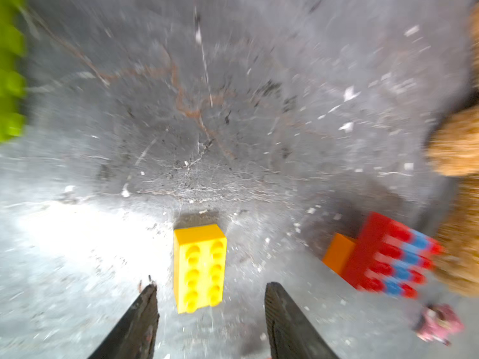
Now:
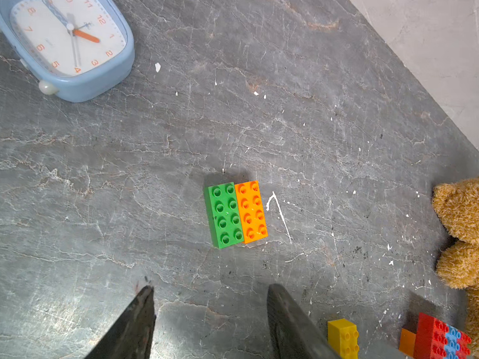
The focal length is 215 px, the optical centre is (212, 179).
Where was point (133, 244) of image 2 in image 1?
out of view
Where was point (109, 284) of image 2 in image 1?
out of view
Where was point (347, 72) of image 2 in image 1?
out of view
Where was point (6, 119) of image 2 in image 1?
out of view
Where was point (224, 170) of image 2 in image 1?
out of view
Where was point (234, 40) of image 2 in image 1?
out of view
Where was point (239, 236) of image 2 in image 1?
out of view
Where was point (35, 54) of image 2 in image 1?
out of view
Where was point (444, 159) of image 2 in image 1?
out of view
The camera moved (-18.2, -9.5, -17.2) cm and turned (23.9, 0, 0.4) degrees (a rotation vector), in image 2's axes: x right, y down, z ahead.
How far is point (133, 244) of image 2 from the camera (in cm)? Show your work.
Same point in image 1: out of view, so can't triangulate
Estimated depth ≈ 21.8 cm
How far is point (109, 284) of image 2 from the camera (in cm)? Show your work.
Same point in image 1: out of view, so can't triangulate
Estimated depth ≈ 20.7 cm
